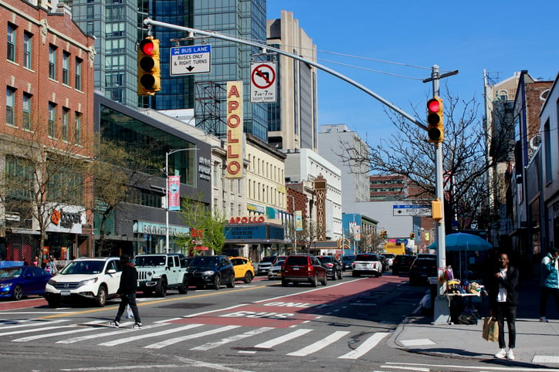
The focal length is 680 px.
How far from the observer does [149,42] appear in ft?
47.2

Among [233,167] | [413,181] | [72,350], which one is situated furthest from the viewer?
[233,167]

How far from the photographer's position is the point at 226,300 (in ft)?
86.5

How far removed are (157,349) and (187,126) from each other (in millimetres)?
61218

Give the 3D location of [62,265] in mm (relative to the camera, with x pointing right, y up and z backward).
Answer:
(-11879, -4368, -37281)

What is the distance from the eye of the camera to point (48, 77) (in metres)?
42.7

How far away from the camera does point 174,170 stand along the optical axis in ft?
210

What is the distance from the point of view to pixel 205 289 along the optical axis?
35.3m

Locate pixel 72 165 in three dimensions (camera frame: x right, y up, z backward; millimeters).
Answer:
(-10465, 1037, -34562)

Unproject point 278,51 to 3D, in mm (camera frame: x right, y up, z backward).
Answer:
(-28, 3225, -16328)

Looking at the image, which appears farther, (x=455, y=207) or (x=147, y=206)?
(x=147, y=206)

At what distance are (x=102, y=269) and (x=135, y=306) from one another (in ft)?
26.7

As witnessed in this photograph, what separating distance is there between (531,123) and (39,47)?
134ft

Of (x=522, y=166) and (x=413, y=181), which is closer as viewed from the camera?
(x=413, y=181)

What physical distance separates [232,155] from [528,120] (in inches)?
1154

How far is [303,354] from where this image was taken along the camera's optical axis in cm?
1262

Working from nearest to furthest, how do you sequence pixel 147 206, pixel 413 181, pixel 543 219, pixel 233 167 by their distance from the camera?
pixel 413 181 → pixel 543 219 → pixel 147 206 → pixel 233 167

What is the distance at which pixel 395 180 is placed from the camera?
106ft

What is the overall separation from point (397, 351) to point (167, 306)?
12.0 m

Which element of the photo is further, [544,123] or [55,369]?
[544,123]

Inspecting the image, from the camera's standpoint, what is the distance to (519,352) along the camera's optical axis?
42.5ft

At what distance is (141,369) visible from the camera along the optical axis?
1047 centimetres

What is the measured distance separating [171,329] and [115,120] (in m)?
38.8
